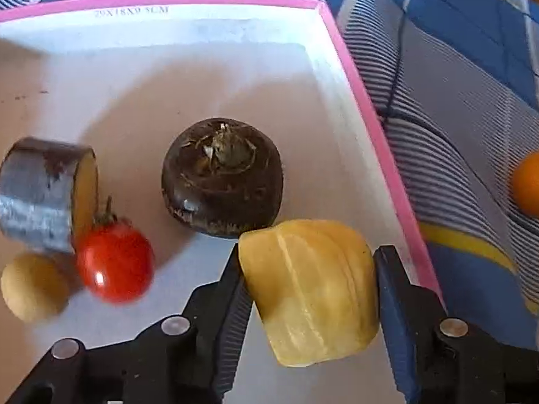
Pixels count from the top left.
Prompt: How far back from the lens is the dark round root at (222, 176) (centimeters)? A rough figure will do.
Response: 12 centimeters

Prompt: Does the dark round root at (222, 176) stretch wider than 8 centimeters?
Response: nope

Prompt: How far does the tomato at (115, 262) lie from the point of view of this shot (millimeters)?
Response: 97 millimeters

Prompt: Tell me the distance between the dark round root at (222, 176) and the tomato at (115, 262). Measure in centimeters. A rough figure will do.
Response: 4 centimeters

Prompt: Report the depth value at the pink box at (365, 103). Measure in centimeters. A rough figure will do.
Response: 15 centimeters

